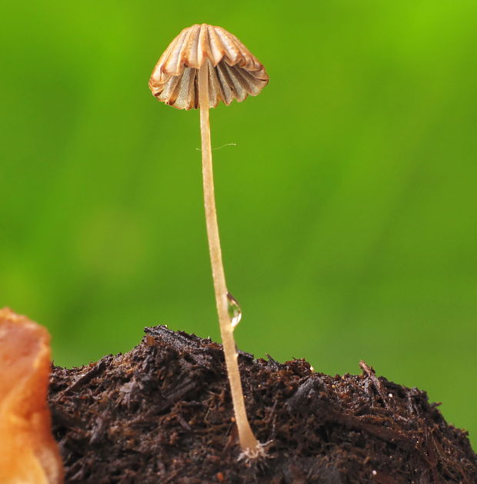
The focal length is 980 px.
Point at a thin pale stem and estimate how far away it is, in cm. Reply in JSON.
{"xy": [220, 276], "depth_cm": 9.2}
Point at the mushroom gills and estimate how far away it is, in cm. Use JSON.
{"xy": [218, 86], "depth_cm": 10.3}
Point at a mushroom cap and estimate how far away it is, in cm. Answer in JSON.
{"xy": [220, 64], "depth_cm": 10.0}
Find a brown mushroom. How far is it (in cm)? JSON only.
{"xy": [205, 88], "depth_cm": 9.2}
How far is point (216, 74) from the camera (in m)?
0.102
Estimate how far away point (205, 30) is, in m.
0.091
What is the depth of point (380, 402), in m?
0.111
